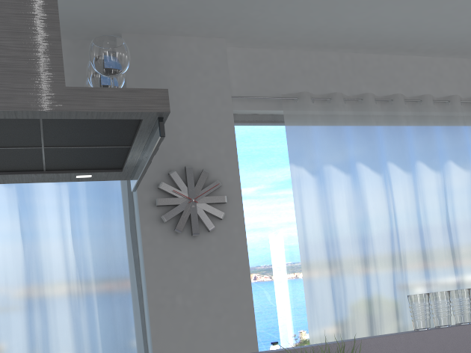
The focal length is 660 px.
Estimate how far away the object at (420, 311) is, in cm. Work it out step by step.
Edge pixels: (418, 294), (421, 329)
Actual span ≈ 11.8 cm
Span in pixels = √((421 - 418)² + (329 - 294)²) = 35 px
Depth = focal length × actual span / span in pixels = 660 × 11.8 / 35 = 222.5 cm
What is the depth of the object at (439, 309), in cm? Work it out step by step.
Edge pixels: (439, 291), (443, 326)
Actual span ≈ 11.9 cm
Span in pixels = √((443 - 439)² + (326 - 291)²) = 35 px
Depth = focal length × actual span / span in pixels = 660 × 11.9 / 35 = 224.4 cm
